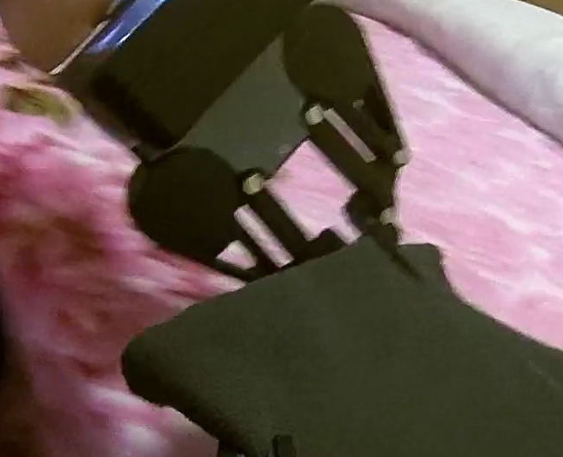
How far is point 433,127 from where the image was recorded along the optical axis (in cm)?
66.2

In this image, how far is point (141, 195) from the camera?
0.871 ft

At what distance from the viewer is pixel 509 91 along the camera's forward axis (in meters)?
0.894

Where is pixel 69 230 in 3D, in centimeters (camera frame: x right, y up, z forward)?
(-10.6, 0.0, 31.4)

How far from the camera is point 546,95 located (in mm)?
853

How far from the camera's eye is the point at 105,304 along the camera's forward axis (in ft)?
0.907

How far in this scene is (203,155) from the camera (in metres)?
0.270

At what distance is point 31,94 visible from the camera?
423 mm

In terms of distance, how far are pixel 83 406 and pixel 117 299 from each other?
0.062 metres

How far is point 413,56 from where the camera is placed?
916mm

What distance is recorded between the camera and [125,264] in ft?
0.995

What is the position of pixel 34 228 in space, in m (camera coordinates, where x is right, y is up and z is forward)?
(-0.123, 0.002, 0.308)

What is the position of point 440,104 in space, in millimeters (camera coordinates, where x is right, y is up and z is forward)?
(191, 152, 758)

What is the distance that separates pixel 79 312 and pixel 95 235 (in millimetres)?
60
